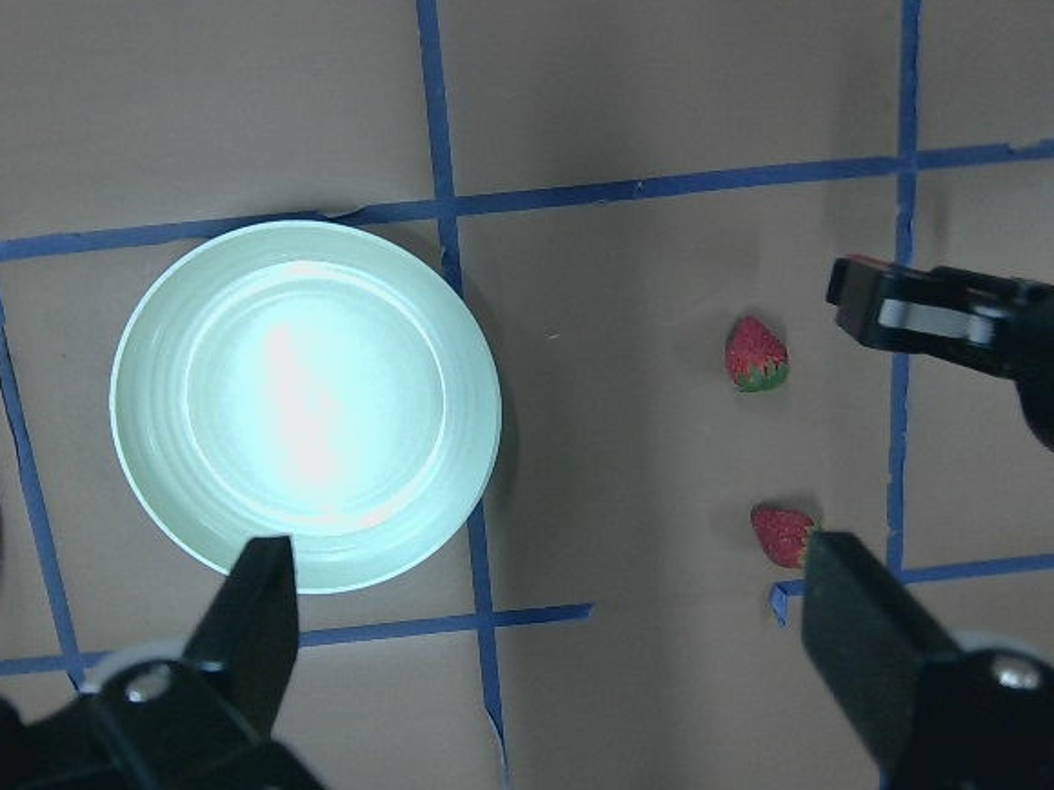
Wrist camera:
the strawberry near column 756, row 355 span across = 3.6 cm
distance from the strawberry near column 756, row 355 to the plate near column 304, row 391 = 23.7 cm
